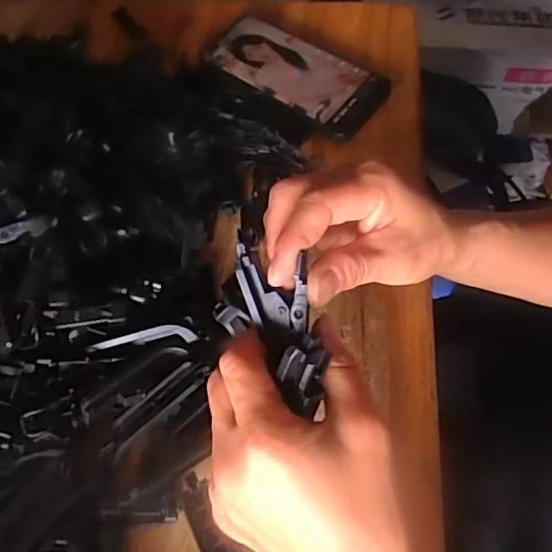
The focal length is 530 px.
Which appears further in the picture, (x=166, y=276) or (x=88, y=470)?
(x=166, y=276)

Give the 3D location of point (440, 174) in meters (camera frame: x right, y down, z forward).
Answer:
(0.219, -0.139, 0.698)

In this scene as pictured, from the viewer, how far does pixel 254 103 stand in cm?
42.0

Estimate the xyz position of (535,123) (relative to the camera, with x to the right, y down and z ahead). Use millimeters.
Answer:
(443, -264, 882)

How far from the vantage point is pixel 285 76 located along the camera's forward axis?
438 millimetres

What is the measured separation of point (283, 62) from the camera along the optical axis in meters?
0.447

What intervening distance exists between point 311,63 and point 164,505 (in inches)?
13.77

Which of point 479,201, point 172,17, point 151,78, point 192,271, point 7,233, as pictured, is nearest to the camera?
point 7,233

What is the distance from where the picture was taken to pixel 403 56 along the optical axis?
445 mm

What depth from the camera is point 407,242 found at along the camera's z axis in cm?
26.6

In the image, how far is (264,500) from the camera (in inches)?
8.90

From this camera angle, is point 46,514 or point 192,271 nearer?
point 46,514

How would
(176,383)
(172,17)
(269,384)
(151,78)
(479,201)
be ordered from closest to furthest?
(269,384)
(176,383)
(151,78)
(172,17)
(479,201)

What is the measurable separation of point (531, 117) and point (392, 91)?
571 millimetres

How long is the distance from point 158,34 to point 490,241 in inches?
14.88

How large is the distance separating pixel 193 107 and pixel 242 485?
0.906 ft

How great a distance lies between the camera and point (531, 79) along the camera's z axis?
810 millimetres

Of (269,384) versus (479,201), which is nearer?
(269,384)

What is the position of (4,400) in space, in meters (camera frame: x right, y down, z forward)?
(-0.142, 0.062, 0.294)

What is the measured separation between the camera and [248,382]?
232 mm

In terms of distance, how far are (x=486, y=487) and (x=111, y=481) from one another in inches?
11.29

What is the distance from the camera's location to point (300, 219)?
24.2cm

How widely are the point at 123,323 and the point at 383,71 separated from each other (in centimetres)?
29.5
